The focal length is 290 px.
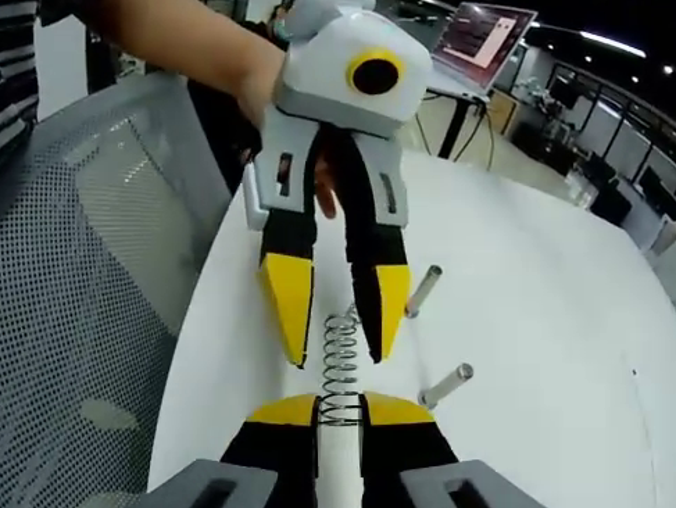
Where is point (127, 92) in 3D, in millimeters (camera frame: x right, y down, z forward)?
(-179, -143, 176)

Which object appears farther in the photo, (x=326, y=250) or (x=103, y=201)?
(x=326, y=250)

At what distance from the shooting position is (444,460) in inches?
2.27

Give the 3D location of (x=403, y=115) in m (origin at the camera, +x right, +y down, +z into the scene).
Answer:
(0.035, -0.074, 0.143)

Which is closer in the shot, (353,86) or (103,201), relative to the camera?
(353,86)

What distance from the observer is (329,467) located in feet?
0.503

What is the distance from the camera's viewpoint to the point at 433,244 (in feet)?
1.131

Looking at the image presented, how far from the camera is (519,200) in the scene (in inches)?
20.65

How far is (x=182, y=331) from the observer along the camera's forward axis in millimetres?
204

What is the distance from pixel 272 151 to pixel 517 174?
3743 mm

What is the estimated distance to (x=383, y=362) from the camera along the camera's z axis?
219mm

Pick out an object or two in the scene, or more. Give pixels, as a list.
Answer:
- spring [342, 347]

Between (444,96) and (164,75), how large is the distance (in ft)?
1.588

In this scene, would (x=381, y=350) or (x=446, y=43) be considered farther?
(x=446, y=43)

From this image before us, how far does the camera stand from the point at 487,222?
0.418m

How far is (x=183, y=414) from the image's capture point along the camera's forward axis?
15.7cm

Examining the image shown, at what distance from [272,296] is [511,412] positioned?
23.0cm

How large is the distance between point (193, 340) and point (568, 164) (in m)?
5.365
